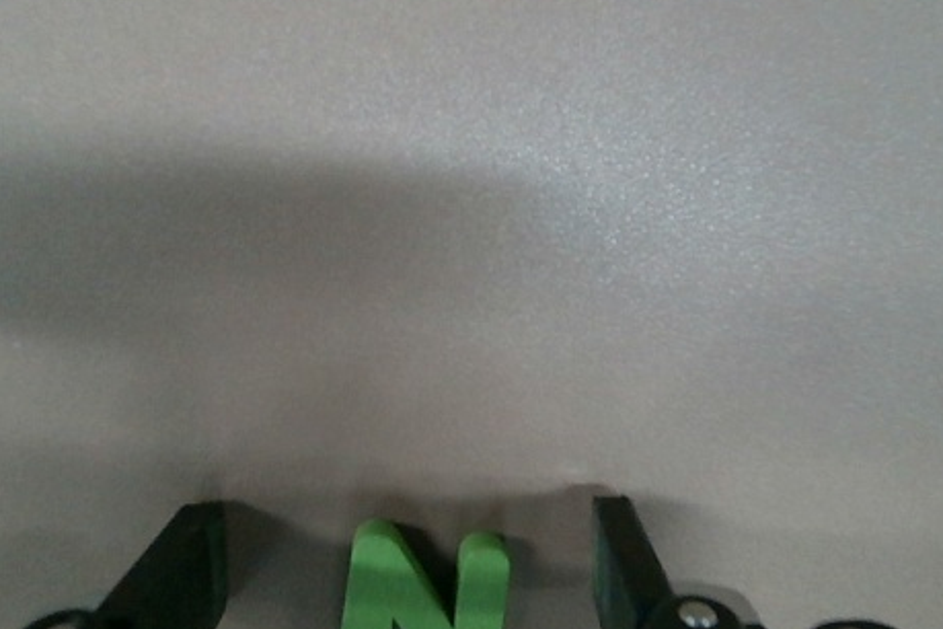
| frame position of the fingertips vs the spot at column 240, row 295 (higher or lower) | Lower. |
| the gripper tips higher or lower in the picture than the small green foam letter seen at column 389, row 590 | Higher. |
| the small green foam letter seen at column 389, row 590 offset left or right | Left by 0.2 centimetres. |
